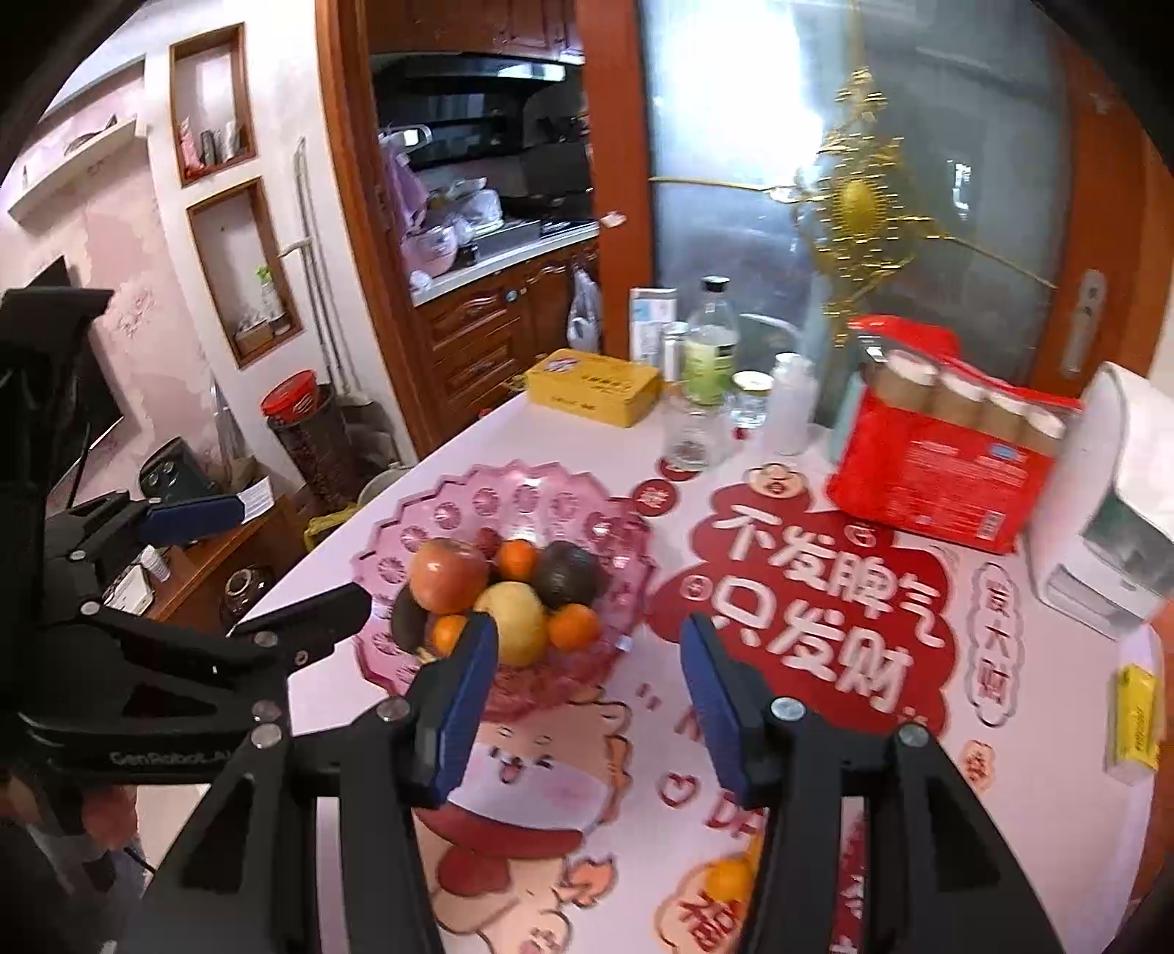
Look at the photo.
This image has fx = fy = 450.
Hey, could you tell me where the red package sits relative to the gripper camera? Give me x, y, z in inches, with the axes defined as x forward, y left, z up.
[13.9, -14.9, 2.2]

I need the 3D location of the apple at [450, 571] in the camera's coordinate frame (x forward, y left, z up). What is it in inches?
[13.9, 4.4, -2.1]

